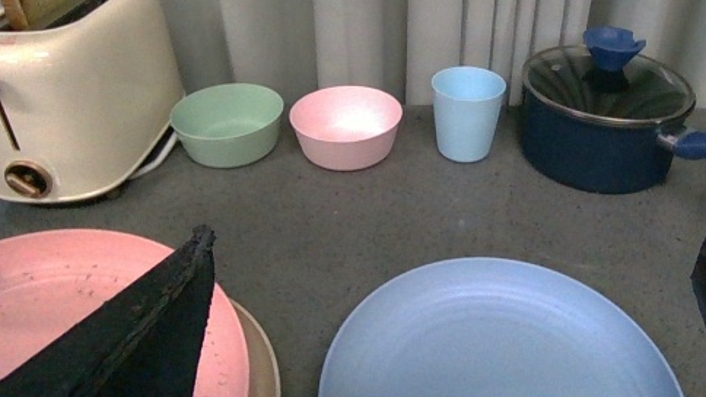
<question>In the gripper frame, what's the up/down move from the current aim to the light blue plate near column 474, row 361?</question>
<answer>down 10.7 inches</answer>
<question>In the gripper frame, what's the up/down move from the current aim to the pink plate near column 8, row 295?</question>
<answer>down 9.0 inches</answer>
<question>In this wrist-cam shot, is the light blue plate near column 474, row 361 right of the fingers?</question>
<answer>yes</answer>
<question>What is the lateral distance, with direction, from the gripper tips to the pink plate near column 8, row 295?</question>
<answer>left 10.9 inches</answer>
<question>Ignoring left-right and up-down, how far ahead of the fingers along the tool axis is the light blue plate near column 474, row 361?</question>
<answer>7.4 inches</answer>
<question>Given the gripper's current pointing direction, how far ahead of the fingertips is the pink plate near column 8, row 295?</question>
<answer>8.0 inches</answer>
